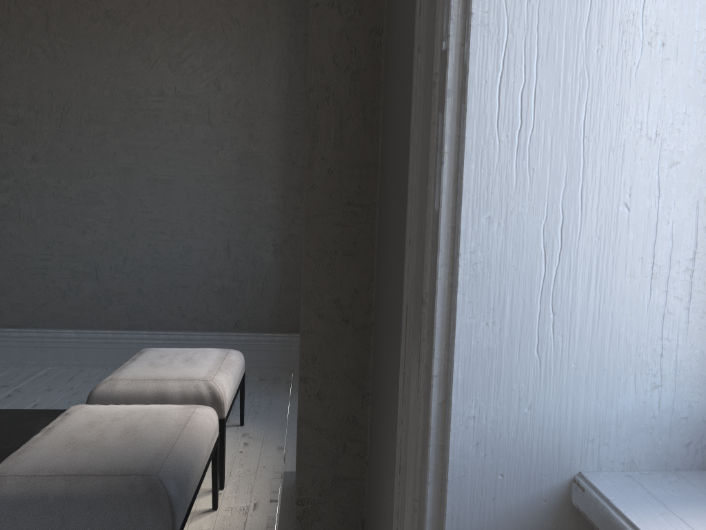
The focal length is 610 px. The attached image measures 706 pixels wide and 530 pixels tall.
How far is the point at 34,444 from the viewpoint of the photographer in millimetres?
1905

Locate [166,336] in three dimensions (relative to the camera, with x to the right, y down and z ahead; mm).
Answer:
(-1584, 531, 4543)

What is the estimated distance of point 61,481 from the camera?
168 cm

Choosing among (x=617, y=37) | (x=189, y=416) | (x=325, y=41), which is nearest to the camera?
(x=617, y=37)

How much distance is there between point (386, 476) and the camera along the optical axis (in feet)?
4.34

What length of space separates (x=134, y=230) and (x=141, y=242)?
98 mm

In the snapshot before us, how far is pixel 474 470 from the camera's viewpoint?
76 cm

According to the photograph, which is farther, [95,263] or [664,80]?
[95,263]

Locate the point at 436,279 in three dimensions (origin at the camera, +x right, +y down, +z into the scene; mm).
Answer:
(71, 18, 753)

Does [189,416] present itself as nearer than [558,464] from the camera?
No

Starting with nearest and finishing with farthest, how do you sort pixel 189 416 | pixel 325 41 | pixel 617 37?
pixel 617 37, pixel 325 41, pixel 189 416

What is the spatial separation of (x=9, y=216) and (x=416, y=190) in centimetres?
445

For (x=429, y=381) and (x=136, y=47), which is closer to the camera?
(x=429, y=381)

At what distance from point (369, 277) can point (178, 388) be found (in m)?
1.39

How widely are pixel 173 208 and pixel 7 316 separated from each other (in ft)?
4.70

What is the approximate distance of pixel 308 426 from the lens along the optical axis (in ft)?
5.46

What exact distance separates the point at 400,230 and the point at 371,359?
0.55 meters

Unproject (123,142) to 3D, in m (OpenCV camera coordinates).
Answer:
(-1.86, -0.89, 4.44)

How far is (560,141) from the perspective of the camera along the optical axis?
0.74 meters

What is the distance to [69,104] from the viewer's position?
14.3ft

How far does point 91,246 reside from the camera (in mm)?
4471

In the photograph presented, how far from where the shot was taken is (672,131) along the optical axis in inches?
29.6

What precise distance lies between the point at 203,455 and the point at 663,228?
1788mm
